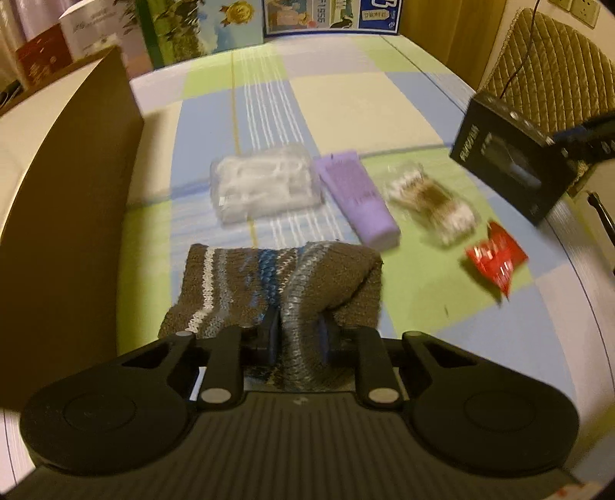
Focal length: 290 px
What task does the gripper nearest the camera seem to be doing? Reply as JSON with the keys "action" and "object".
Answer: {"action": "grasping", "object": "grey-brown fabric item"}
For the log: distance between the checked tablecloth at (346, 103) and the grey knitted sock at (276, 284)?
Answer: 26.2cm
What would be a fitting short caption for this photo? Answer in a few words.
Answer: Robot grippers at a cluttered table
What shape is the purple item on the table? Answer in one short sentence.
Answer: It is a long, narrow rectangle.
